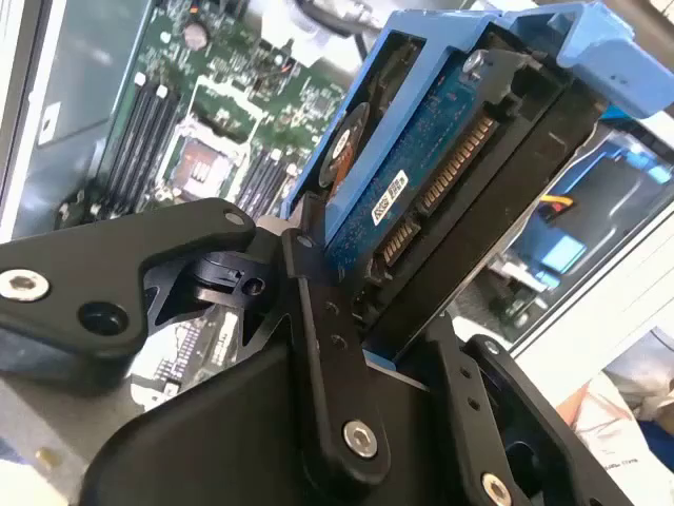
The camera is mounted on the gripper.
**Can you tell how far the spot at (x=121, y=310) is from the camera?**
About 2.6 inches.

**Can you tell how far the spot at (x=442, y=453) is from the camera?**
About 3.0 inches.

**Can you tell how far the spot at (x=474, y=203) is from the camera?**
About 3.5 inches.

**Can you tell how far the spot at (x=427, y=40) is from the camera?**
About 4.8 inches.

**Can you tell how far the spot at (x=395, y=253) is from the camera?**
About 4.0 inches.

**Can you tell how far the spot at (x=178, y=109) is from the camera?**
About 15.6 inches.

